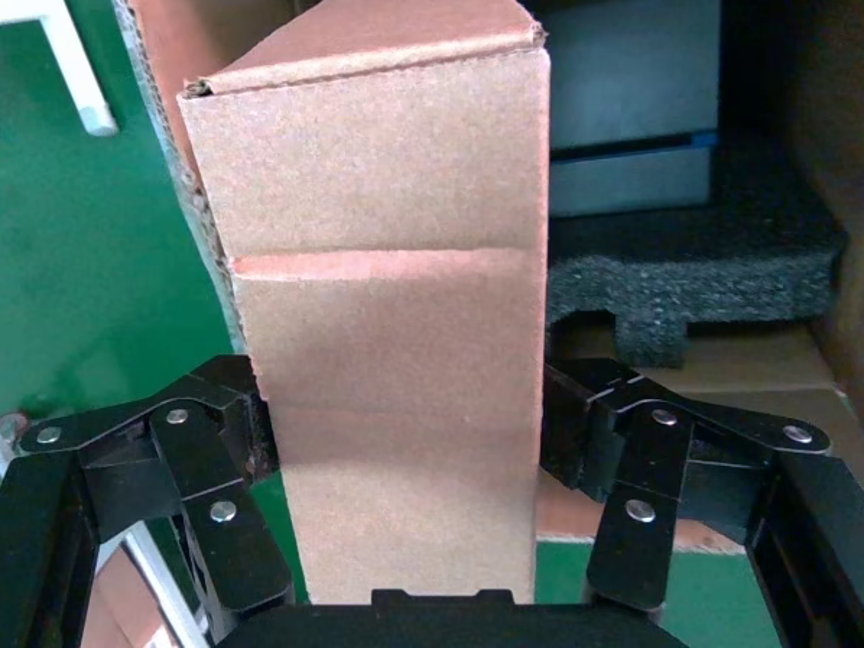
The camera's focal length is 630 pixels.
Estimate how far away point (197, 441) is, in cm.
11.1
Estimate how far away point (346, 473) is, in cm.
13.7
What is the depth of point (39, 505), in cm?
9.7
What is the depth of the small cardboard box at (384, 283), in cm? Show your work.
Physical size ≈ 5.7 cm
Endpoints: (231, 284), (546, 282)
Size in the image = sqrt((546 - 231)^2 + (284 - 282)^2) = 315 px
Distance = focal length * physical size / size in the image = 630 * 5.7 / 315 = 11.4 cm
